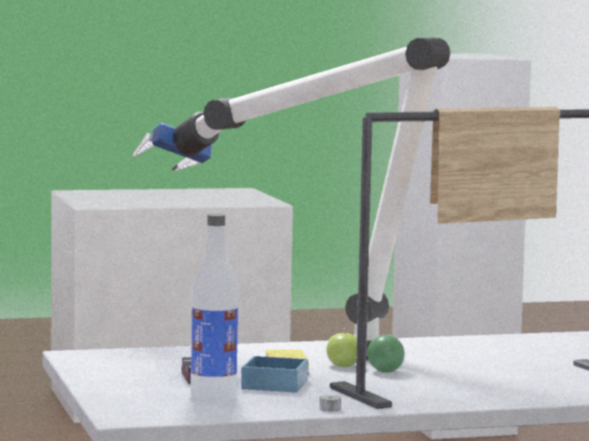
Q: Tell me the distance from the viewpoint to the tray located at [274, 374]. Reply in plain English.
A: Approximately 9.8 ft.
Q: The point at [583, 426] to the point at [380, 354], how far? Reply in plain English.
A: My estimate is 9.2 ft.
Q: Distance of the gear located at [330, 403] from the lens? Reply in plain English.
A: Depth: 9.3 ft.
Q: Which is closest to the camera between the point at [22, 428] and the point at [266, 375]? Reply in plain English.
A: Going with the point at [266, 375].
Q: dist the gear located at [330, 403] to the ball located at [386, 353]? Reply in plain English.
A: ~1.0 ft
